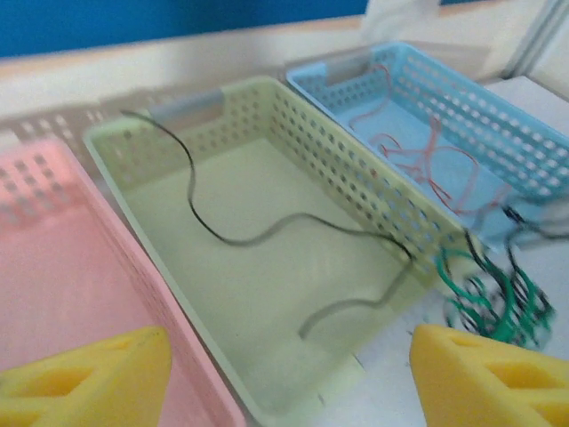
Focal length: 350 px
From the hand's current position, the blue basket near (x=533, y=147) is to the right.
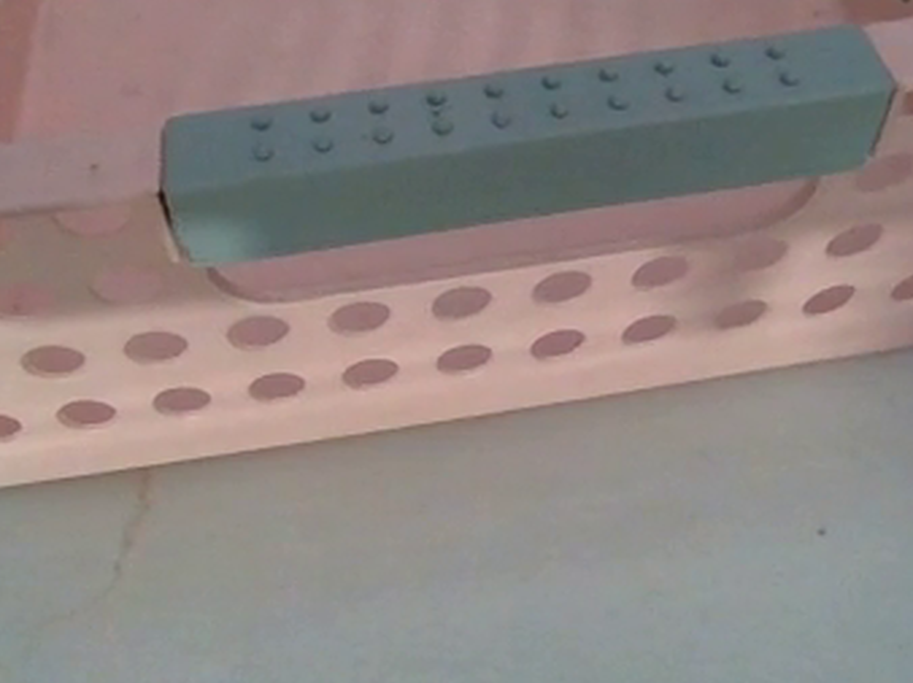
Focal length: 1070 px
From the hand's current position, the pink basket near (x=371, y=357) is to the left.
